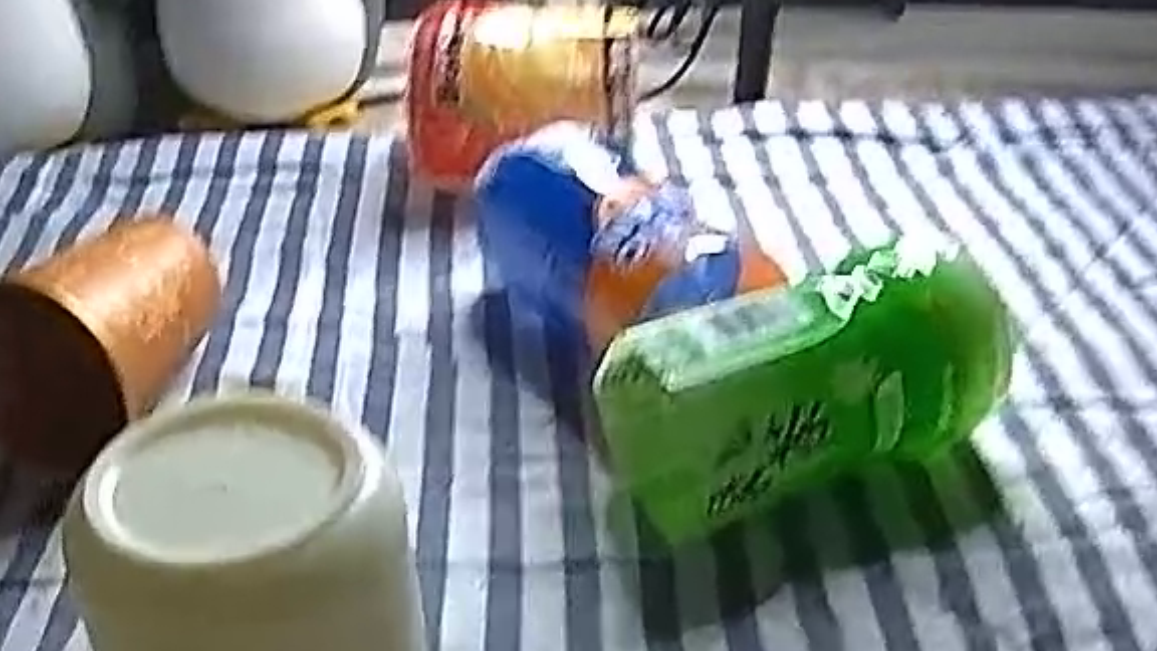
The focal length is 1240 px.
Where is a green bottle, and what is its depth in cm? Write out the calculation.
Location: (776, 392)
Edge pixels: (775, 290), (839, 478)
Apparent span = sqrt((839 - 775)^2 + (478 - 290)^2) = 199 px
Physical span ≈ 5.7 cm
Distance from the camera = focal length * physical span / apparent span = 1240 * 5.7 / 199 = 35.5 cm
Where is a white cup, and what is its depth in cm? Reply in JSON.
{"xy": [240, 547], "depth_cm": 22.5}
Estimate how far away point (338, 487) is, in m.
0.240
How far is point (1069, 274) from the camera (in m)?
0.449
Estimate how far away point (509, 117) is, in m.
0.510
